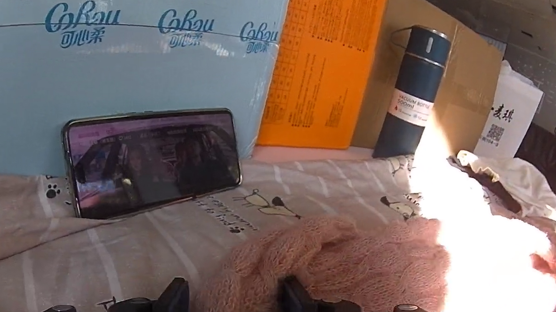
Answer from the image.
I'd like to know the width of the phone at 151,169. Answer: 7cm
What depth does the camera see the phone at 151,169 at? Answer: 26cm
